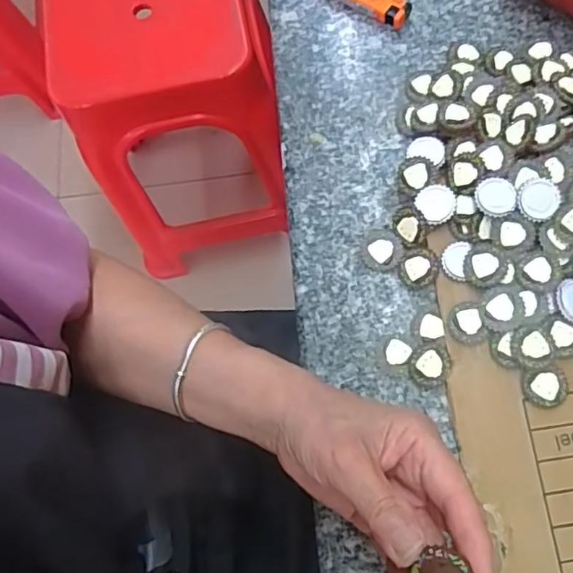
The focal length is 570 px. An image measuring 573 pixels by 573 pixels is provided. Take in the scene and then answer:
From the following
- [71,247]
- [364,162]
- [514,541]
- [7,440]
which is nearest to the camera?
[7,440]

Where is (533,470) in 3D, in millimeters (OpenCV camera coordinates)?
(149, 111, 320)

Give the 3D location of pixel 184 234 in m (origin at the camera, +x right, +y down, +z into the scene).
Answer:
(-0.181, -0.095, 1.084)

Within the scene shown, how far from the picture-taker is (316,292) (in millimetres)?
389

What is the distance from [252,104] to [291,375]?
59.8 cm

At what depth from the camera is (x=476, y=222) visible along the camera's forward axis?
0.36 meters

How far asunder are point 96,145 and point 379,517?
762 millimetres

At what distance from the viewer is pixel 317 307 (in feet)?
1.26

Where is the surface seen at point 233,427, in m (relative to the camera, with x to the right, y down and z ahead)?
(-0.029, 0.083, 0.342)

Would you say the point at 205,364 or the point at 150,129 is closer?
the point at 205,364

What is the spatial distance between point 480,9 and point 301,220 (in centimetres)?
23.1

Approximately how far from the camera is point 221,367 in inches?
13.18

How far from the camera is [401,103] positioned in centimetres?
42.5

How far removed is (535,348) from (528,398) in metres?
0.03

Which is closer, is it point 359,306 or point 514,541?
point 514,541

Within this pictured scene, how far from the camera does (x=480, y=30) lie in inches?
17.19

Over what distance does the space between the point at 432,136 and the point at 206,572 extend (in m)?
0.34

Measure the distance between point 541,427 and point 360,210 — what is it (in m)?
0.19

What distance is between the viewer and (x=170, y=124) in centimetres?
84.9

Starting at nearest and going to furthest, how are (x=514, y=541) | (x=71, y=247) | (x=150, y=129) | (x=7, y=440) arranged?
(x=7, y=440) < (x=514, y=541) < (x=71, y=247) < (x=150, y=129)

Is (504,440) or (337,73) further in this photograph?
(337,73)

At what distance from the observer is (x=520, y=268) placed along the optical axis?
0.35 meters

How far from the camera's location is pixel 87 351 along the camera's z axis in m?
0.35
